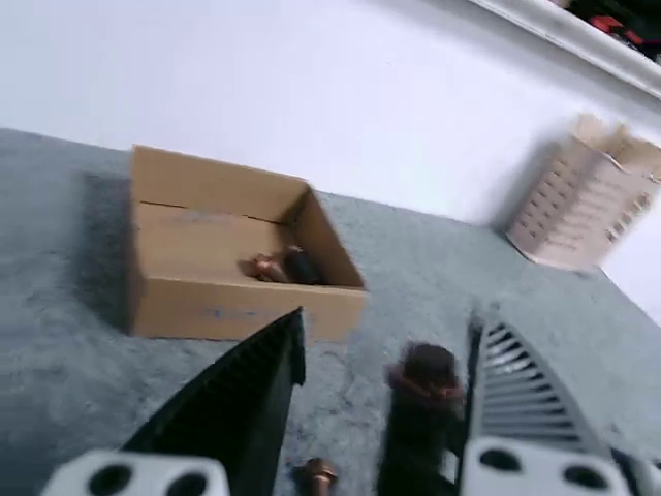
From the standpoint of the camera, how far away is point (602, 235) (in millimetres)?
678

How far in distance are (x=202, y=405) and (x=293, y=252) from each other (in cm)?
29.9

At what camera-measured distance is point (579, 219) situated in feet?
2.119

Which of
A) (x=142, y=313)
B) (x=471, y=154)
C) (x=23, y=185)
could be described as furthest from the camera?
(x=471, y=154)

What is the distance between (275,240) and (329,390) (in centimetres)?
16.2

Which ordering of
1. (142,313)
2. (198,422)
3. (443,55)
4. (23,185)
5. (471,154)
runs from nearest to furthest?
(198,422) → (142,313) → (23,185) → (443,55) → (471,154)

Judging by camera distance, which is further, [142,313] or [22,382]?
[142,313]

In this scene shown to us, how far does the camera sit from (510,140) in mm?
617

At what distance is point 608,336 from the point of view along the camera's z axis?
1.765 ft

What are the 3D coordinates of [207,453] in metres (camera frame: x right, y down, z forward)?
(-0.021, 0.036, 0.081)

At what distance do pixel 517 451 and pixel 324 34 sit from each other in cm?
46.3

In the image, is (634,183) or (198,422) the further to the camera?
(634,183)

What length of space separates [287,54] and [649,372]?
1.667 feet

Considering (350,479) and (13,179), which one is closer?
(350,479)

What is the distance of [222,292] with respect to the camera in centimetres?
27.3

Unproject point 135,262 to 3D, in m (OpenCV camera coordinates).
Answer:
(-0.115, 0.009, 0.276)

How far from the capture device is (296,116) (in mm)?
494

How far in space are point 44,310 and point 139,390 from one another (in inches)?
3.01

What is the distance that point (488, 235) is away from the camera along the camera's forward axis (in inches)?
25.35

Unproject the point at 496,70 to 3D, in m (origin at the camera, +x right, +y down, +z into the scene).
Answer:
(0.195, -0.208, 0.551)

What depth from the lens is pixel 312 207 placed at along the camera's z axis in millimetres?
436

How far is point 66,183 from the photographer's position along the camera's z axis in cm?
37.5

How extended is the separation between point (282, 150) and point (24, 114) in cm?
23.7
